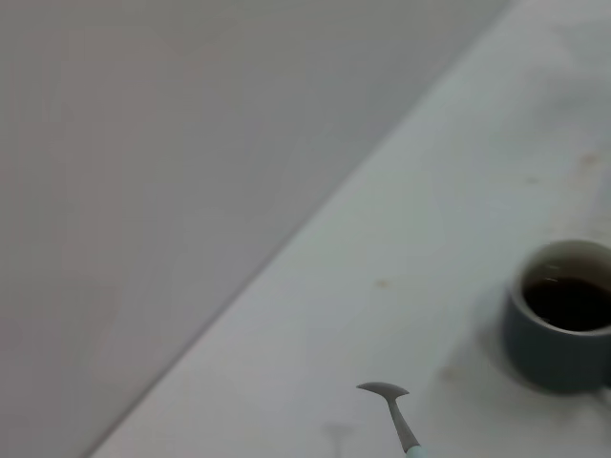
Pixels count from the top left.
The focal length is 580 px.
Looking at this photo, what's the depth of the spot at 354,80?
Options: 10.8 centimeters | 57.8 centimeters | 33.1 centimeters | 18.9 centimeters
57.8 centimeters

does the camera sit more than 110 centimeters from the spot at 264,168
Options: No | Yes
No

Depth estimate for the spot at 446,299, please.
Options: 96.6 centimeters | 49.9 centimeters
49.9 centimeters

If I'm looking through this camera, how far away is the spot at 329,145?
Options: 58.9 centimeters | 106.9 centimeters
58.9 centimeters

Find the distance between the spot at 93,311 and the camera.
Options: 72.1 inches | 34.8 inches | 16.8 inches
16.8 inches

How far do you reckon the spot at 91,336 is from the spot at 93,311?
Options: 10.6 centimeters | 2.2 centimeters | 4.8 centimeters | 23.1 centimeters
2.2 centimeters

